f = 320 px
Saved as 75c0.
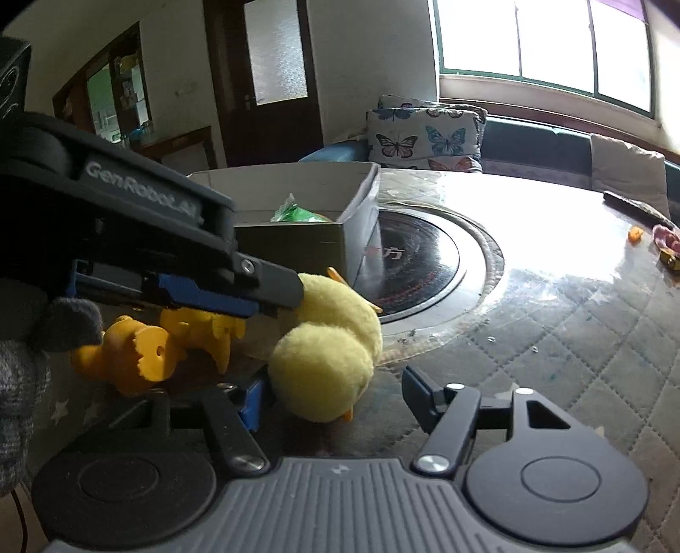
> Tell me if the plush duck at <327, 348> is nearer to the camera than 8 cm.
nope
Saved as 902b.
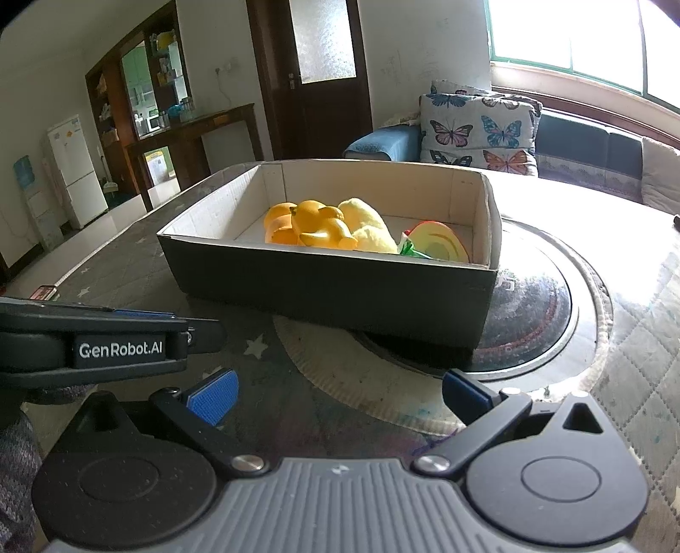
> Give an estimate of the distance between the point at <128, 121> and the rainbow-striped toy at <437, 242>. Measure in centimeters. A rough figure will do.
The distance separating the point at <128, 121> and the rainbow-striped toy at <437, 242> is roughly 487 cm.
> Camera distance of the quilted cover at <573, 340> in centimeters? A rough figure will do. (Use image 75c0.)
The quilted cover at <573, 340> appears at a camera distance of 19 cm.
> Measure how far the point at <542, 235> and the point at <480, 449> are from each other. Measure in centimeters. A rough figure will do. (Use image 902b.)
distance from the point at <542, 235> to the point at <480, 449> is roughly 35 cm
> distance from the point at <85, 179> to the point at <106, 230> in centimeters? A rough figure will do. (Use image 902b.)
Measured point to point, the point at <85, 179> and the point at <106, 230> are 92 cm apart.
